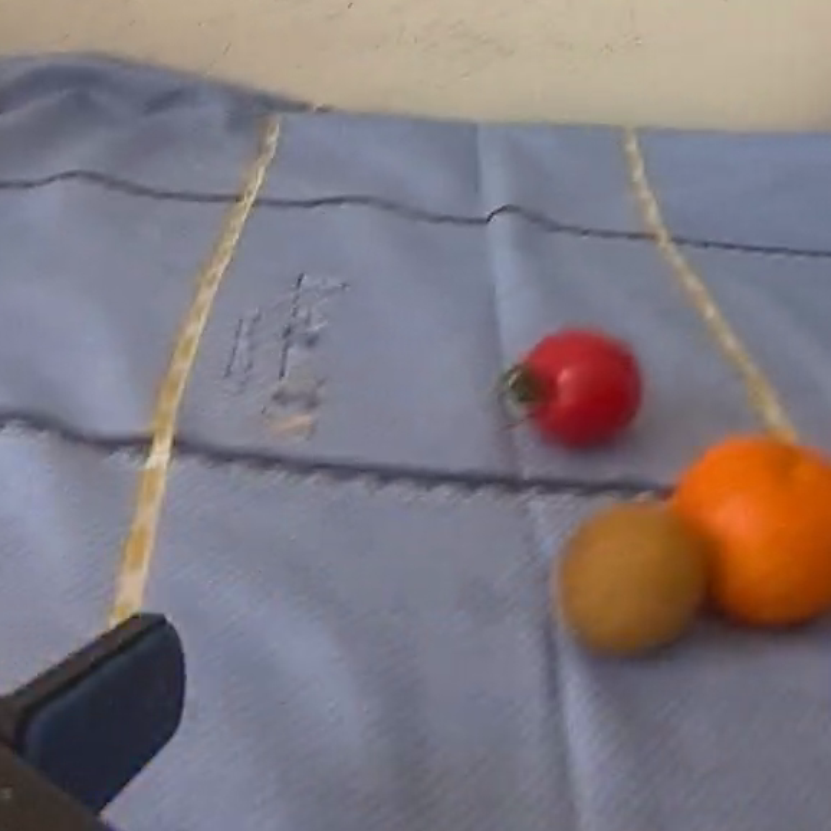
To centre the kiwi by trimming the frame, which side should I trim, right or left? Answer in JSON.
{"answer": "left"}
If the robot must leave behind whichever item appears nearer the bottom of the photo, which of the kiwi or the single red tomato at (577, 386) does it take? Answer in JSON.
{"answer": "the single red tomato"}
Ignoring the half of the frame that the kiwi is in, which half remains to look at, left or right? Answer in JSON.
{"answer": "left"}
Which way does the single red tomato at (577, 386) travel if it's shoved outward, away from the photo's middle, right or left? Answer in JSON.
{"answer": "right"}
